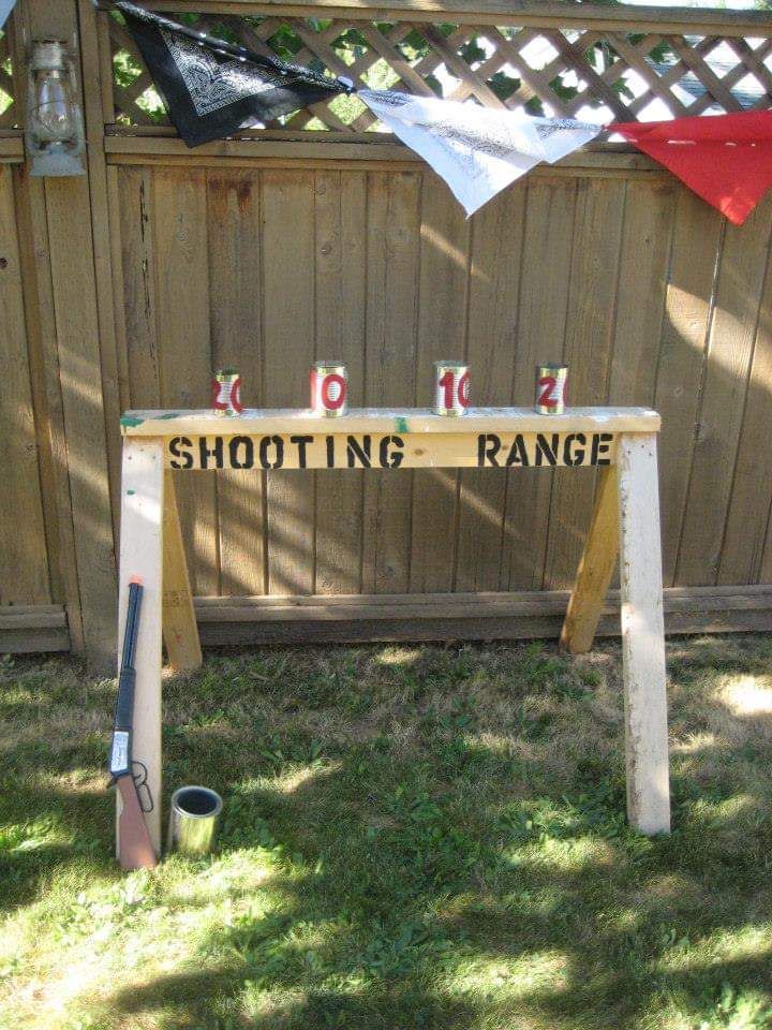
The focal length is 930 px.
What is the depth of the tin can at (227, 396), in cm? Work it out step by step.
Edges: (228, 371), (228, 416)
Physical span ~ 13.1 cm
Apparent span = 416 - 371 = 45 px
Distance from the camera = focal length * physical span / apparent span = 930 * 13.1 / 45 = 270.7 cm
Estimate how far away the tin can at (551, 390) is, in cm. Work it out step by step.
Edges: (553, 364), (548, 414)
Physical span ~ 15.1 cm
Apparent span = sqrt((553 - 548)**2 + (414 - 364)**2) = 50 px
Distance from the camera = focal length * physical span / apparent span = 930 * 15.1 / 50 = 280.9 cm
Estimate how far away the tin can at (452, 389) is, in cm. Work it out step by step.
Edges: (451, 362), (450, 416)
Physical span ~ 15.8 cm
Apparent span = sqrt((451 - 450)**2 + (416 - 362)**2) = 54 px
Distance from the camera = focal length * physical span / apparent span = 930 * 15.8 / 54 = 272.1 cm
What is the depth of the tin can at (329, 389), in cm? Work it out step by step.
Edges: (328, 363), (328, 416)
Physical span ~ 15.4 cm
Apparent span = 416 - 363 = 53 px
Distance from the camera = focal length * physical span / apparent span = 930 * 15.4 / 53 = 270.2 cm
